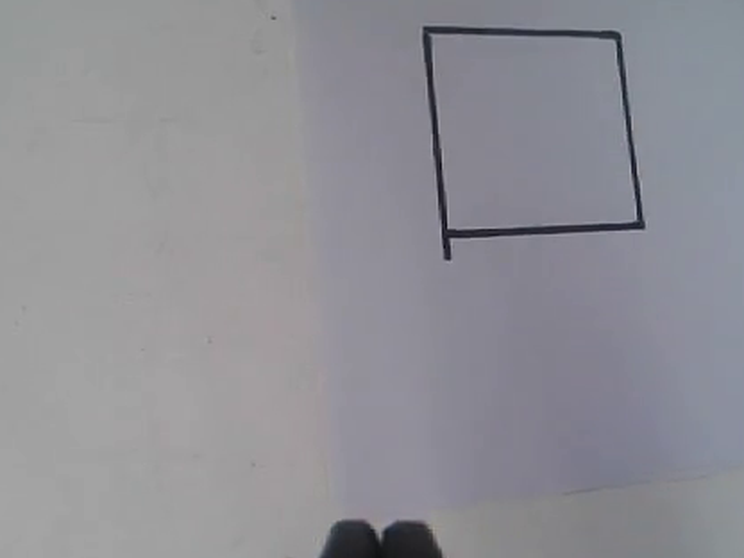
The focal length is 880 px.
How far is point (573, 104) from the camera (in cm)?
33.8
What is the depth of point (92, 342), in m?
0.287
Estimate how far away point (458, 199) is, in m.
0.322
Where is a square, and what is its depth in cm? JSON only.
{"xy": [533, 135], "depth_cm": 33.2}
